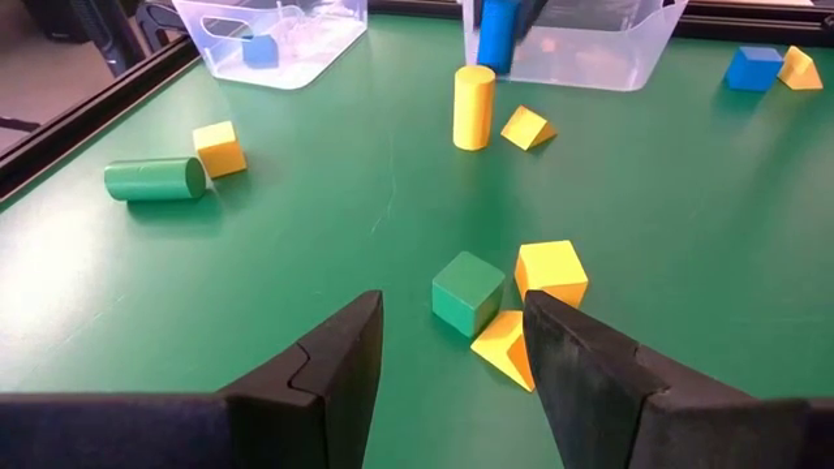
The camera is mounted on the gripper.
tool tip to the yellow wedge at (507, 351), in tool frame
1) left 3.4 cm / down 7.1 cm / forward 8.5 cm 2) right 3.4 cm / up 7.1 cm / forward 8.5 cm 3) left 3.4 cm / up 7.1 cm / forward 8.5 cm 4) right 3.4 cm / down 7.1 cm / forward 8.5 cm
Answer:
4
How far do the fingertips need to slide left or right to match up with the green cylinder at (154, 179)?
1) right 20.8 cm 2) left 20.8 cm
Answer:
2
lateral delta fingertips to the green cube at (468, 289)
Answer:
right 1.5 cm
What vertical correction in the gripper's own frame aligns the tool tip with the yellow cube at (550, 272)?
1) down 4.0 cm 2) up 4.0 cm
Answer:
1
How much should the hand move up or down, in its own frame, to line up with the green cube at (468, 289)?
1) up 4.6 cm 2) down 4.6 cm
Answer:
2
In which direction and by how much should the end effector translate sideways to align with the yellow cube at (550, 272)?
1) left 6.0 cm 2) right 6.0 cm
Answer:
2
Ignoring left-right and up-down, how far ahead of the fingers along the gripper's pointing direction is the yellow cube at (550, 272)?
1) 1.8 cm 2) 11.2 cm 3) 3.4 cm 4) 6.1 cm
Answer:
2
